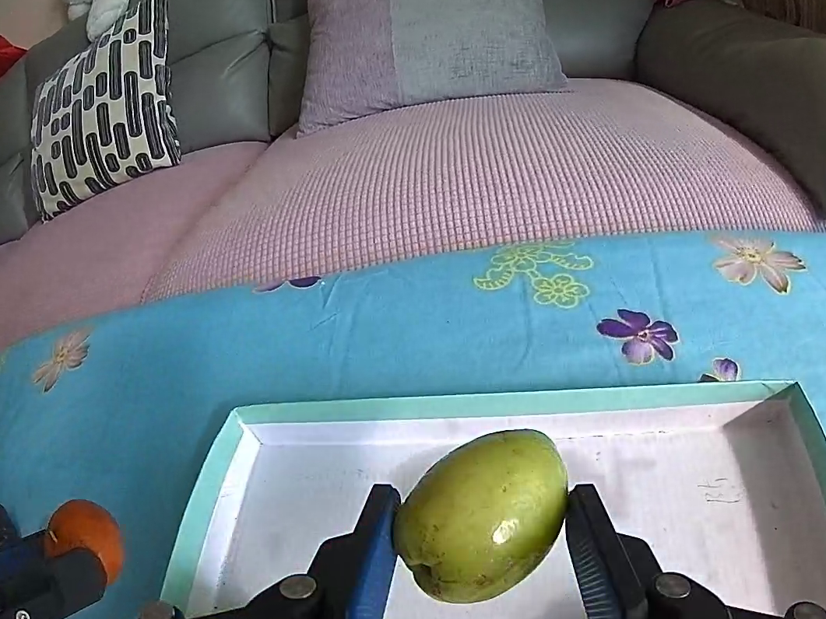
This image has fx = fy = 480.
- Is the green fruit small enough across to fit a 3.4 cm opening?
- Nope
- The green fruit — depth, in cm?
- 11 cm
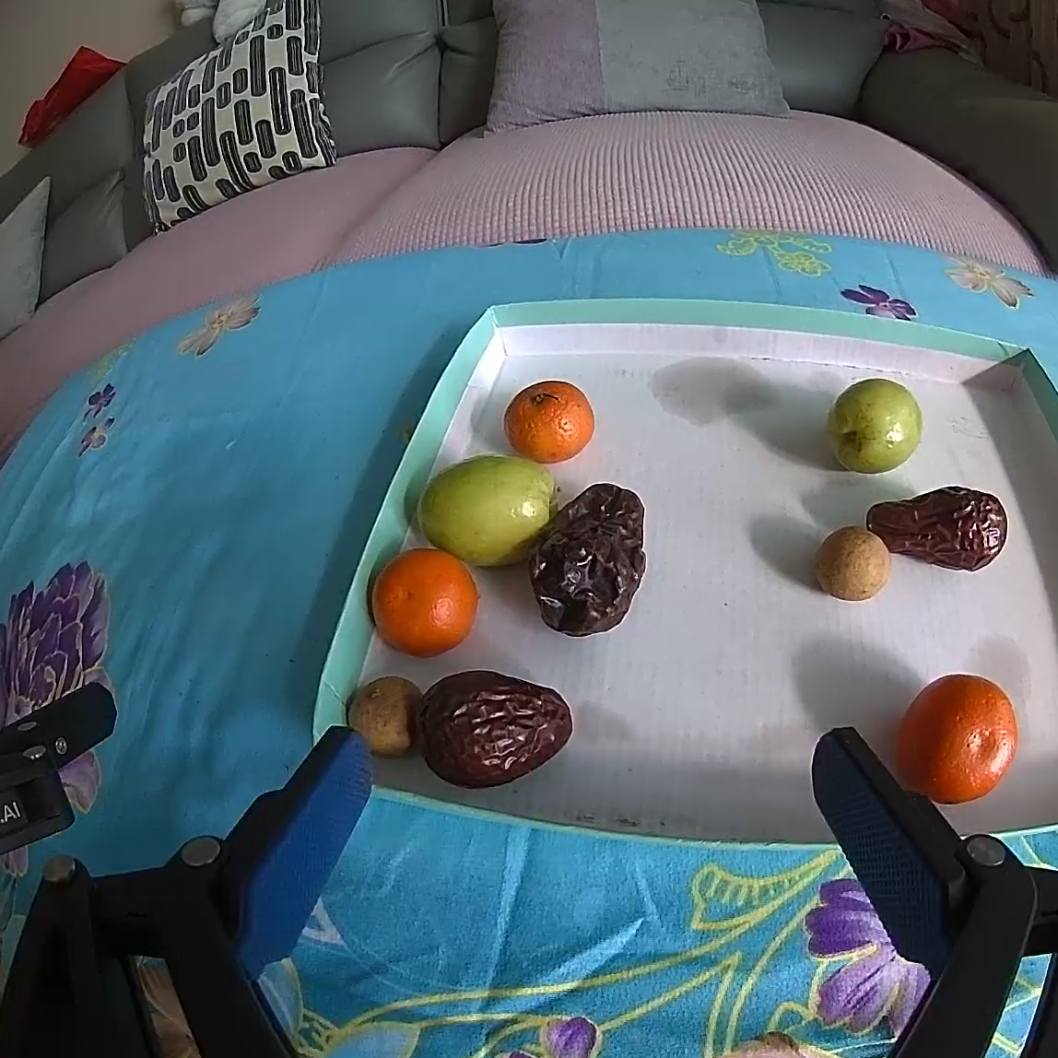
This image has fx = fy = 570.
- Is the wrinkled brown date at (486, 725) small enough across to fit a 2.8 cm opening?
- Nope
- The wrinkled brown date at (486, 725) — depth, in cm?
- 15 cm
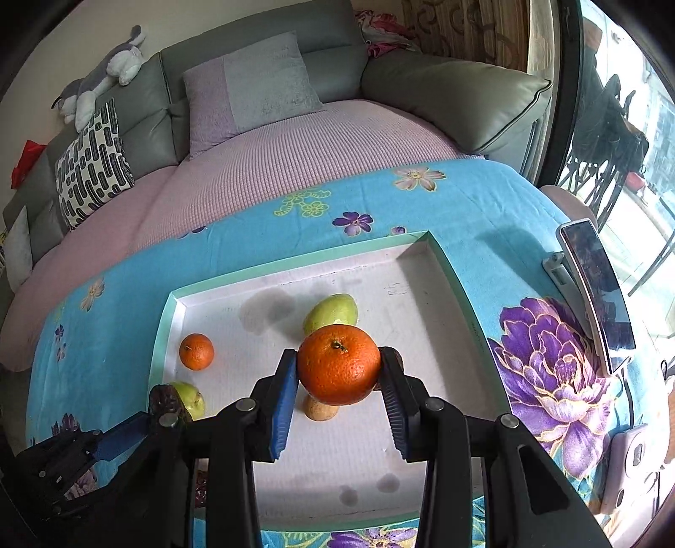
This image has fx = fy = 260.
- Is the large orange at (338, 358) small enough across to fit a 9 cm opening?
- Yep
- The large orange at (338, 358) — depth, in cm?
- 10 cm
